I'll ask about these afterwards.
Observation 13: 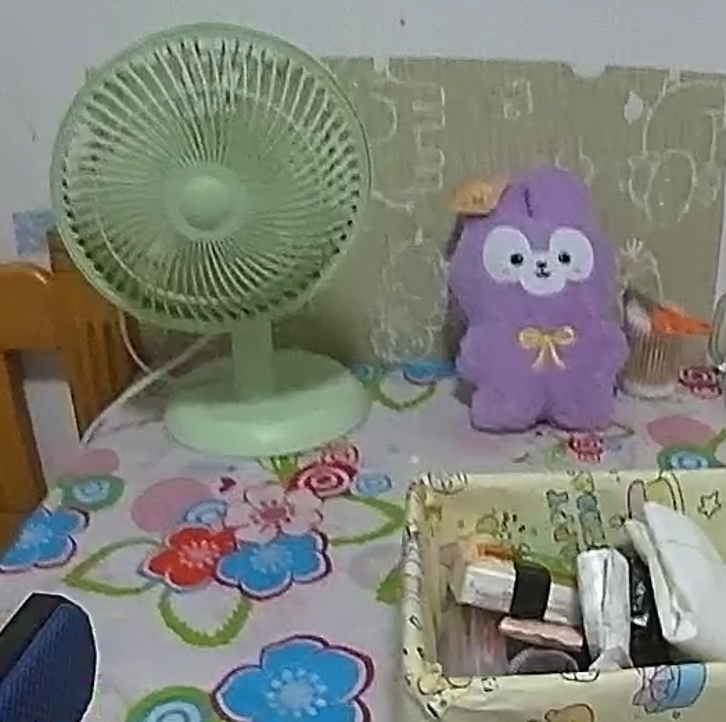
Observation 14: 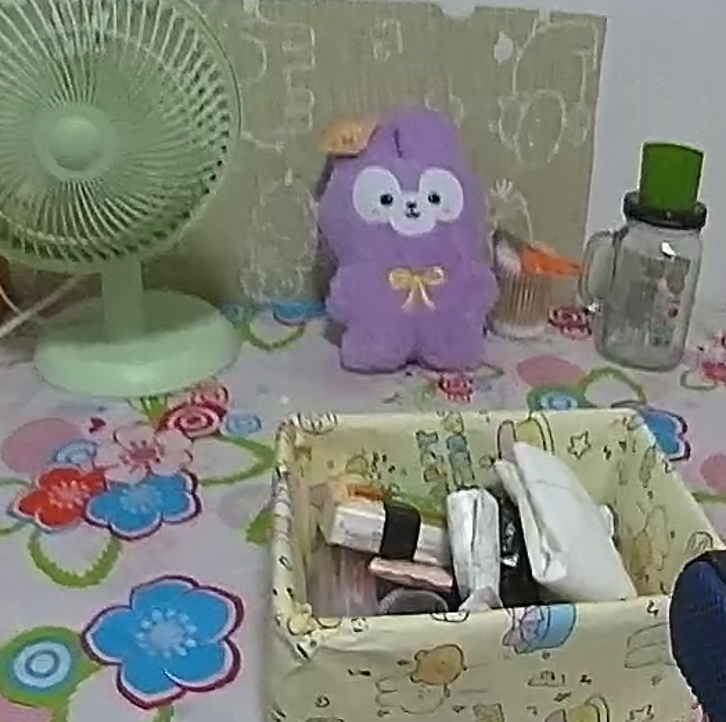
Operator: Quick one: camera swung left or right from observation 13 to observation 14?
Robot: right
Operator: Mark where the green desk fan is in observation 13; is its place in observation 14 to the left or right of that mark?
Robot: left
